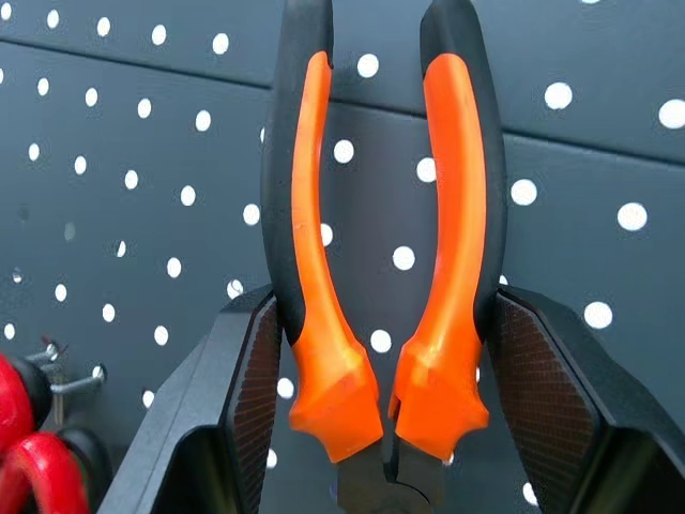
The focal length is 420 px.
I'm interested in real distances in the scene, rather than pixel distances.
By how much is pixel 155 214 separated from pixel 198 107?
40mm

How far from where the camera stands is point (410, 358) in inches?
3.32

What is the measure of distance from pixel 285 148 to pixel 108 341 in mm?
113

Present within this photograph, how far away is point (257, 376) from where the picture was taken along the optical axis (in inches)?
2.91

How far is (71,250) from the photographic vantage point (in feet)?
0.53

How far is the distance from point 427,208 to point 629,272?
0.180 feet

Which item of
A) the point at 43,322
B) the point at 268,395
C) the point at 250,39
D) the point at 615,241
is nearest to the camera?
the point at 268,395

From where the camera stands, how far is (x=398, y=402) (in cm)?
8.7

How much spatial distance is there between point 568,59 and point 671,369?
0.09 m

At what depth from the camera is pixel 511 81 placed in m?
0.12

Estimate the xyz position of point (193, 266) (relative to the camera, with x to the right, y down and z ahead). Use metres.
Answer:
(-0.049, 0.004, 0.143)

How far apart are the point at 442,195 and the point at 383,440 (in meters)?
0.06

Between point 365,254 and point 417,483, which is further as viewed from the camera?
point 365,254

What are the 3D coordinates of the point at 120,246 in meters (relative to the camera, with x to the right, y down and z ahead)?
(-0.079, -0.003, 0.153)

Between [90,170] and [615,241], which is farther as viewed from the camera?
[90,170]

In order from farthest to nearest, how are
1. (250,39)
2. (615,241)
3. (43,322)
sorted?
(43,322) → (250,39) → (615,241)

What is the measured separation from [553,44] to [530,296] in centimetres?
7.2

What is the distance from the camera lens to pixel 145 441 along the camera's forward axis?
0.192 feet

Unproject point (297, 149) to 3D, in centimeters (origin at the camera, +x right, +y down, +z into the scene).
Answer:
(-0.8, -2.2, 8.9)

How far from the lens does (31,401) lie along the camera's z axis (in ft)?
0.43

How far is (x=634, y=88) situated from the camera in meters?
0.11

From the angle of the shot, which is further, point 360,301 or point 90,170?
point 90,170

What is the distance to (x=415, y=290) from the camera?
12.5cm
